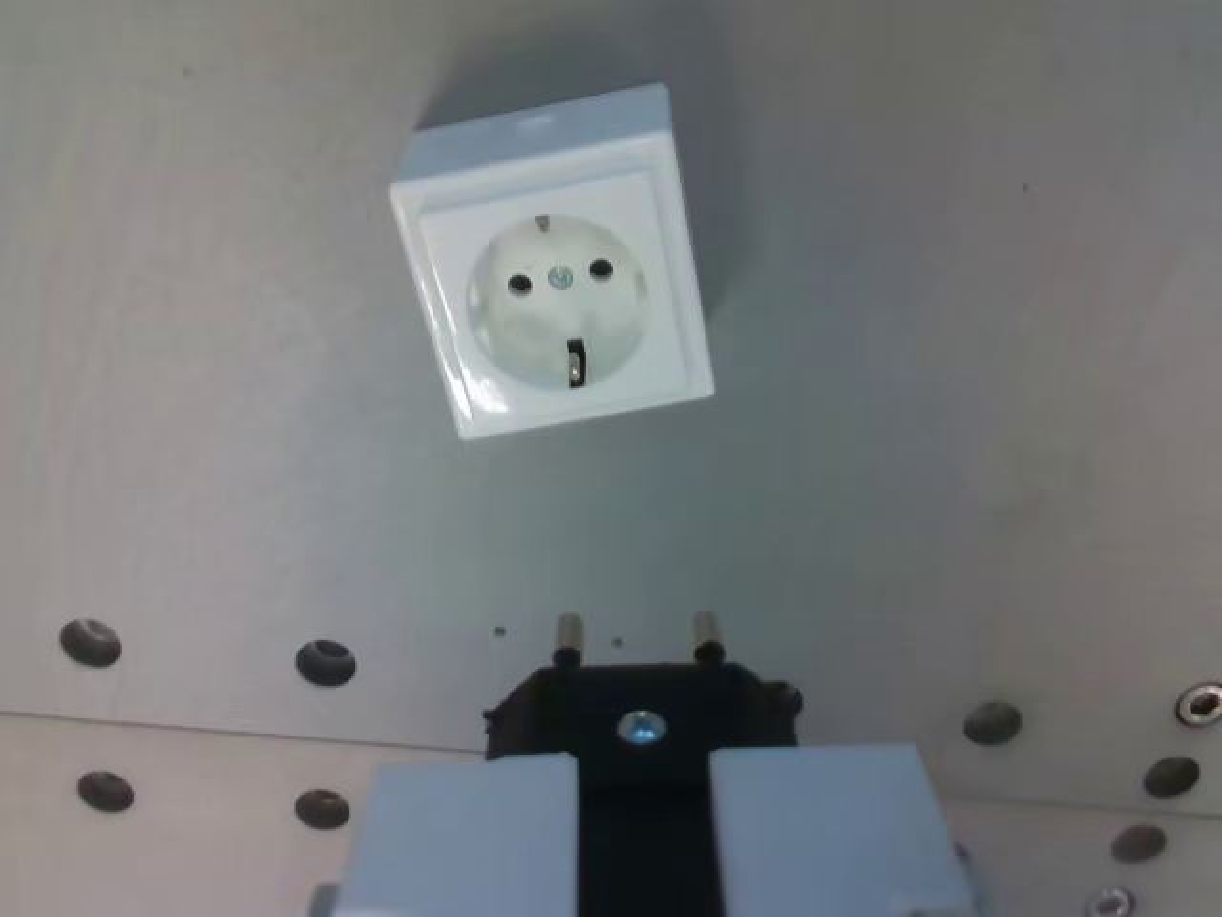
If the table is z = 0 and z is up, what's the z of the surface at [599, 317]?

It's 3.4 centimetres up.

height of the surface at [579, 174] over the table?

Its height is 4.8 centimetres.

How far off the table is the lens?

It's 28.1 centimetres up.

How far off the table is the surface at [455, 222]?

Its height is 5.1 centimetres.

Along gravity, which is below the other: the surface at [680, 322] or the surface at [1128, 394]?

It's the surface at [1128, 394].

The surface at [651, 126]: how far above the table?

It's 4.0 centimetres up.

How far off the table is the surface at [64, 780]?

Its height is 0.0 centimetres.

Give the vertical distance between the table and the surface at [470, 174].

It's 4.9 centimetres up.

